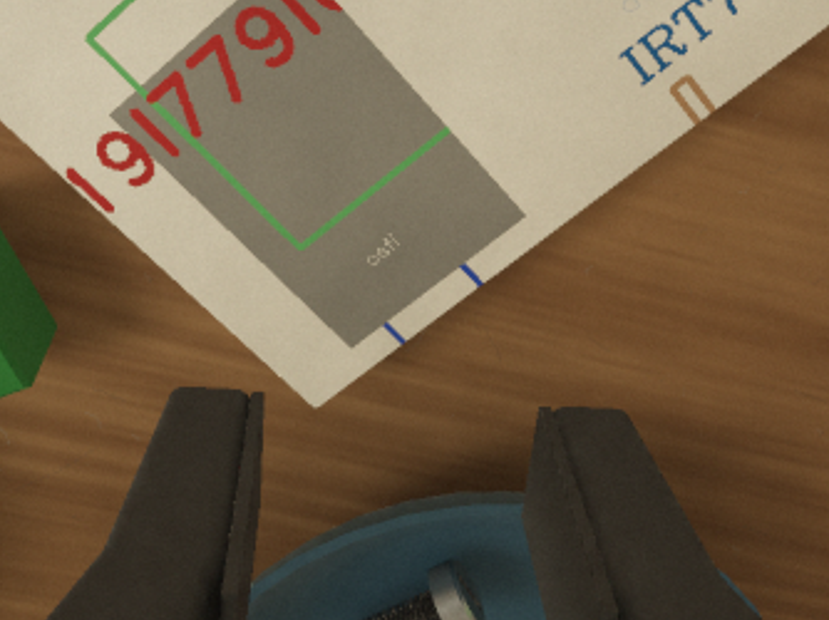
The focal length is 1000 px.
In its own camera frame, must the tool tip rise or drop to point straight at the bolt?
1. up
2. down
2.
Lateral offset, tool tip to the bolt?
right 1.3 centimeters
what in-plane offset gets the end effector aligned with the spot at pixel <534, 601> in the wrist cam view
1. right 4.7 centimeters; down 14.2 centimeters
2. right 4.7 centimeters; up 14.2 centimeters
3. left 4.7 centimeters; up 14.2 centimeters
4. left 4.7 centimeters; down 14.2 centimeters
1.
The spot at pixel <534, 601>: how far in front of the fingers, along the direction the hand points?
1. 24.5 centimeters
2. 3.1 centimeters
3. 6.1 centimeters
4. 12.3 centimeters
4.
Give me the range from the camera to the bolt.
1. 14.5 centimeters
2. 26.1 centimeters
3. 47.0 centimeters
2.
